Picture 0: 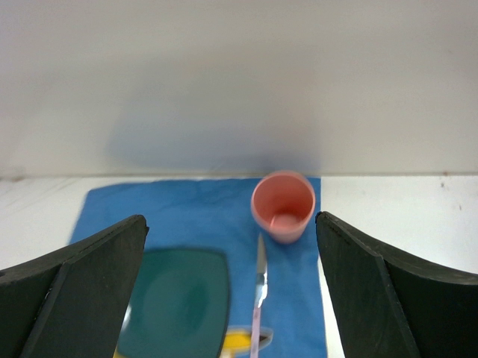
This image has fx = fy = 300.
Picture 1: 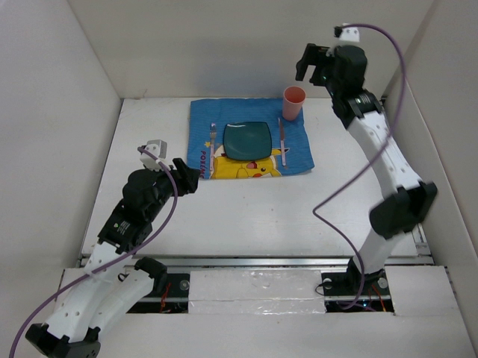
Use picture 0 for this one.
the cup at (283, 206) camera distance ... 20 inches.
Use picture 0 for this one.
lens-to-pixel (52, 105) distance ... 19 inches.
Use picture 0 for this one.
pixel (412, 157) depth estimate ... 19 inches.
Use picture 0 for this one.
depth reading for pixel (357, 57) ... 14 inches.
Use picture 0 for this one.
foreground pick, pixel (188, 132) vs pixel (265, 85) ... Pixel (265, 85).
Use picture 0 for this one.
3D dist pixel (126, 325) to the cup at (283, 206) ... 13 inches.
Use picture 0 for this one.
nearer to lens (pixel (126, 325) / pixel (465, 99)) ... Pixel (465, 99).
